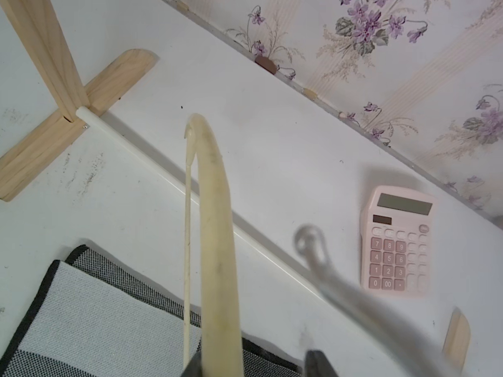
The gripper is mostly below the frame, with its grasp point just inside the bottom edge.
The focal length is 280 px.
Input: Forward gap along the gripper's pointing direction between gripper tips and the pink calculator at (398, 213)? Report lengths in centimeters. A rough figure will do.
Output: Approx. 30 centimeters.
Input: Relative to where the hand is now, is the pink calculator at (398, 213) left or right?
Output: Right.
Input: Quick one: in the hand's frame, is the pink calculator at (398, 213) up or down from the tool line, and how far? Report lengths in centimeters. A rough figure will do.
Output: Down: 11 centimeters.
